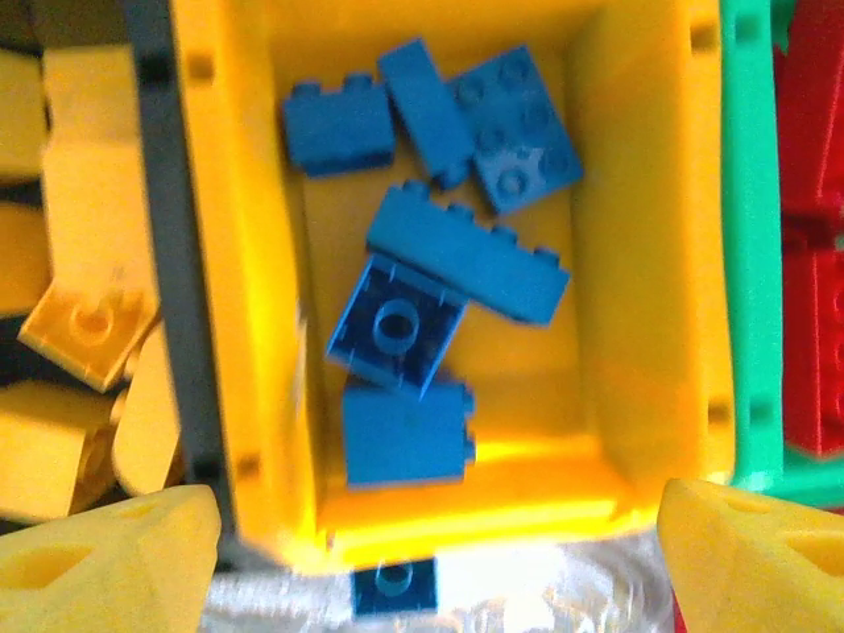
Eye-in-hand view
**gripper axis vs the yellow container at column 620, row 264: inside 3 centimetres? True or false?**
false

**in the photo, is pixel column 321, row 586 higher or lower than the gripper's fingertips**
lower

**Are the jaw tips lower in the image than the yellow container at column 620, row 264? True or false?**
true

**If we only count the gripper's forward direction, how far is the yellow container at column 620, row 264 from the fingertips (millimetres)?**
81 millimetres

